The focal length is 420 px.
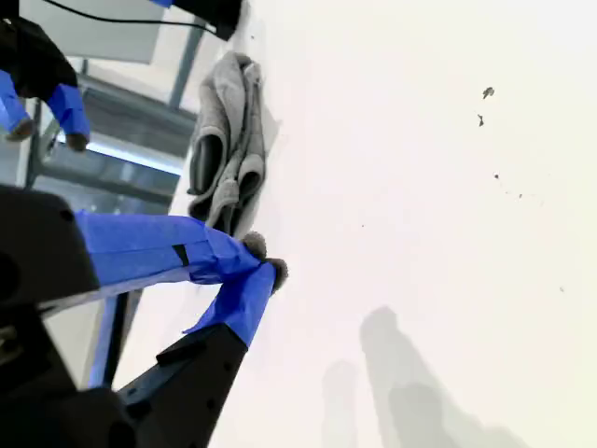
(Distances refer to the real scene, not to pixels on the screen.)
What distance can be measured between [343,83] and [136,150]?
2.579 metres

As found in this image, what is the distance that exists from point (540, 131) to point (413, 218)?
0.051m

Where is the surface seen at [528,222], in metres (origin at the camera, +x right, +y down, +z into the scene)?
(0.060, 0.000, 0.112)

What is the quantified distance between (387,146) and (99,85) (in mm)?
2634

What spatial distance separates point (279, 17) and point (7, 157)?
88.25 inches

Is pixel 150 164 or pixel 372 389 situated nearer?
pixel 372 389

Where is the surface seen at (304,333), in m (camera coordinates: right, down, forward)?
(0.001, 0.053, 0.204)

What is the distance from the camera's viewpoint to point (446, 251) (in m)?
0.135

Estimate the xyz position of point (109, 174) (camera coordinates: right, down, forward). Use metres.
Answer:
(-1.147, -0.295, 2.526)

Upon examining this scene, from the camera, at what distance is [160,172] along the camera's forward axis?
2.649 meters

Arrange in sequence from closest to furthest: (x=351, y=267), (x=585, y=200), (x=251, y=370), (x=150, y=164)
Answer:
(x=585, y=200), (x=351, y=267), (x=251, y=370), (x=150, y=164)

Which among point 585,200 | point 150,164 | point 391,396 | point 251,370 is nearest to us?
point 585,200

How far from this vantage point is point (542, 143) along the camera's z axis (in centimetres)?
11.4

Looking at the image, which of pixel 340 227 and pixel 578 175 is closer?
pixel 578 175

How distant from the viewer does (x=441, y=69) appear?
0.521 feet

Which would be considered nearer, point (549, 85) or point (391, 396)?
point (549, 85)

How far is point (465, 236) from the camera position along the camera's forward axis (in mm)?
129

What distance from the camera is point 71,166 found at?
241.6 cm

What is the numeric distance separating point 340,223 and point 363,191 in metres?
0.021

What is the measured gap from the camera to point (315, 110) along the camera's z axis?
26.1cm

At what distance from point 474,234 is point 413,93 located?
0.072 m

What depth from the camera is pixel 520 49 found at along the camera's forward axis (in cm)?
12.7

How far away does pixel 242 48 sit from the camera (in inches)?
20.16
